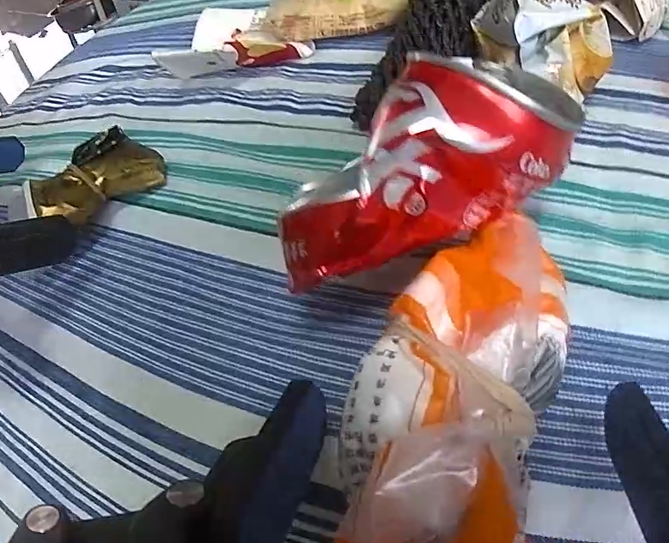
Input: In terms of depth, which comes first from the camera: the spot at pixel (552, 318) or the spot at pixel (288, 8)?
Output: the spot at pixel (552, 318)
Input: So how far is the spot at pixel (643, 372) from the orange bag at (454, 443)?
Output: 8.5 cm
Input: Tell me the distance between the camera and the orange bag at (454, 443).
Output: 8.7 cm
Input: Next, the distance between the spot at pixel (412, 215) and the spot at pixel (433, 76).
Output: 3.3 cm
